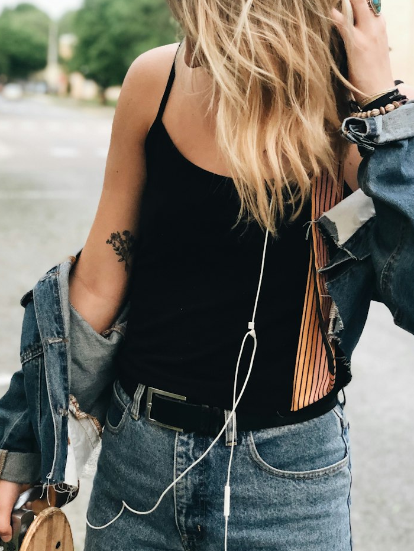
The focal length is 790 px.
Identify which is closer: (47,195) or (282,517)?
(282,517)

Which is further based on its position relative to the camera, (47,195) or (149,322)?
(47,195)

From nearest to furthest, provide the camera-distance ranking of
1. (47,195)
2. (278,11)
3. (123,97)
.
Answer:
(278,11) → (123,97) → (47,195)

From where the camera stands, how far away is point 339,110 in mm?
1238

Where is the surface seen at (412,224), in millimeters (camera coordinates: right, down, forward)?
(291, -73, 1109)

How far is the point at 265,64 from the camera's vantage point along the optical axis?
3.85 ft

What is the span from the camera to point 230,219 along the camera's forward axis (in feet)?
4.22

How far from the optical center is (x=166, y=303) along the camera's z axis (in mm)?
1370

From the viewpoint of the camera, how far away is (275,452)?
129cm

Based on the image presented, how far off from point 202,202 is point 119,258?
0.26 metres

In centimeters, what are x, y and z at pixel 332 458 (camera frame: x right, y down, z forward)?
(21, 31, 134)

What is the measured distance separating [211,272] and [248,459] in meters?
0.31

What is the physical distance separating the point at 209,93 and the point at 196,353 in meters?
0.43

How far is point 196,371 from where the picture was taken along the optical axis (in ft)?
4.36

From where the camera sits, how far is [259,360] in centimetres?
131

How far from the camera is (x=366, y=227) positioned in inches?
48.5

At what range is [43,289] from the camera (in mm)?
1486

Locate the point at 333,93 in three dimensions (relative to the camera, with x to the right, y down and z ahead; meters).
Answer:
(0.20, -0.28, 1.22)

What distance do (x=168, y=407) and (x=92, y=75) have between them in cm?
5597

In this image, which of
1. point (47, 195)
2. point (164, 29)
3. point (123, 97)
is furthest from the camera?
point (164, 29)

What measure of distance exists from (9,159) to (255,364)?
17.1m

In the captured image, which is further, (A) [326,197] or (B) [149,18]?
(B) [149,18]

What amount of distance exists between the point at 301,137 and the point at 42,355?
630mm
